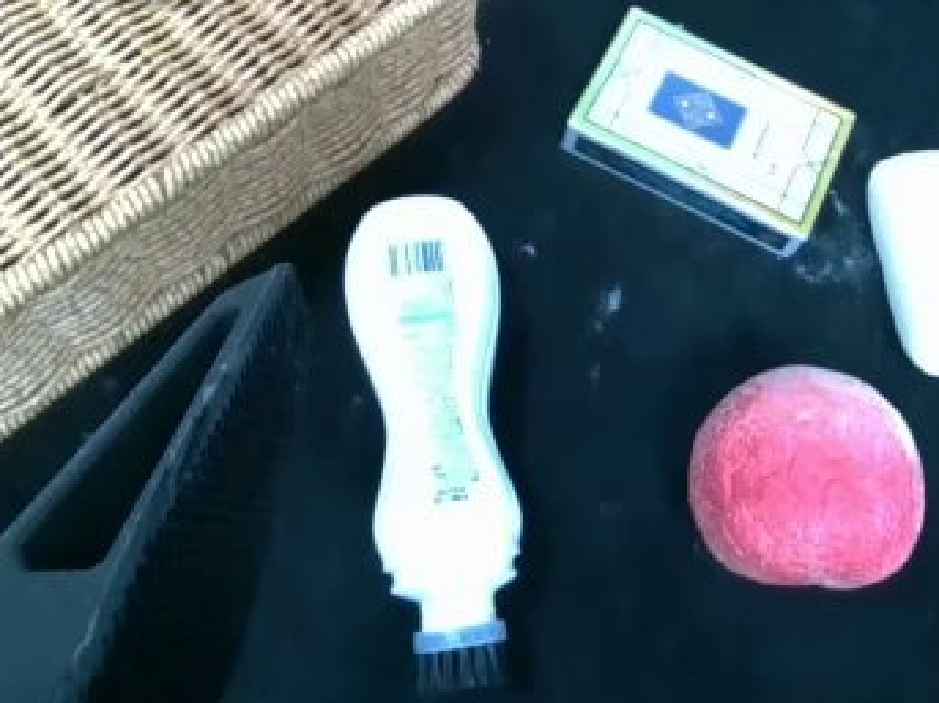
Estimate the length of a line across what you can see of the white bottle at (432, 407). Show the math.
True span: about 14.7 cm
Endpoints: (413, 197), (458, 687)
Span in pixels = sqrt((458 - 413)^2 + (687 - 197)^2) = 492 px
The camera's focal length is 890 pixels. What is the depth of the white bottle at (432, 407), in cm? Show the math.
Depth = focal length * true span / span in pixels = 890 * 14.7 / 492 = 26.6 cm
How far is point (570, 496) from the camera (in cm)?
29.2
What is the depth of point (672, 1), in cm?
37.0
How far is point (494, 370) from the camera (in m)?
0.303
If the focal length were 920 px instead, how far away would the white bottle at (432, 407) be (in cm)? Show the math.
Depth = focal length * true span / span in pixels = 920 * 14.7 / 492 = 27.5 cm
